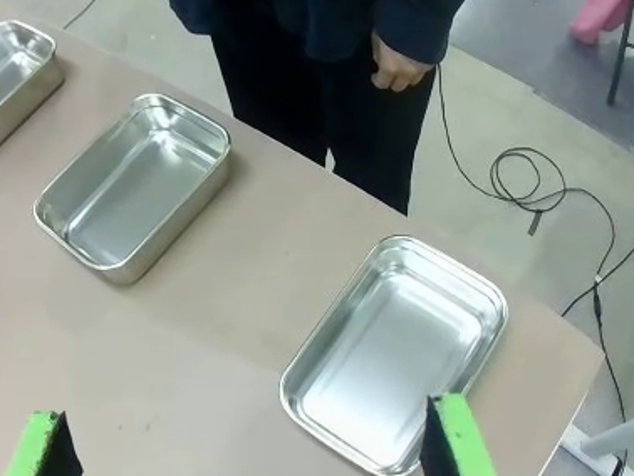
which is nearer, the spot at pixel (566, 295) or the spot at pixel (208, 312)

That's the spot at pixel (208, 312).

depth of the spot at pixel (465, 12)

Depth: 200.7 cm.

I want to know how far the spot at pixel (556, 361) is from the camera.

Somewhere near 52.1 cm.

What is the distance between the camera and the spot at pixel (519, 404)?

About 50.3 cm from the camera.

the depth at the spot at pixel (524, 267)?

The camera is 154.4 cm from the spot at pixel (524, 267).

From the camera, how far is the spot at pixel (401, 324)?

Maybe 53.8 cm.

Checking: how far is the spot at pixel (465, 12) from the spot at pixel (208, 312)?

Somewhere around 180.8 cm.

